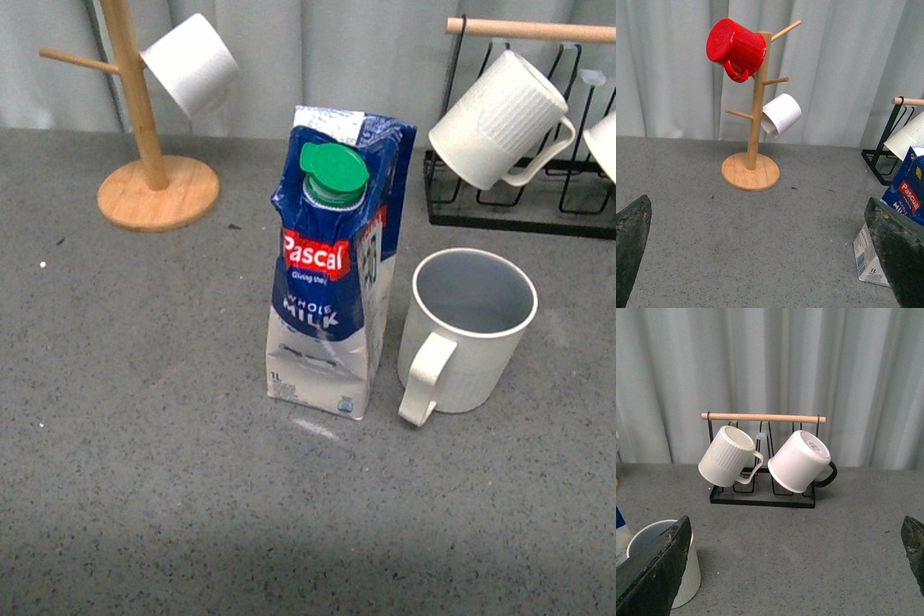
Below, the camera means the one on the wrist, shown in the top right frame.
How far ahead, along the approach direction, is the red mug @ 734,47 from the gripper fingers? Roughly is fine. Approximately 0.32 m
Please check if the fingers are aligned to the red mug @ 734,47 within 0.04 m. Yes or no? Yes
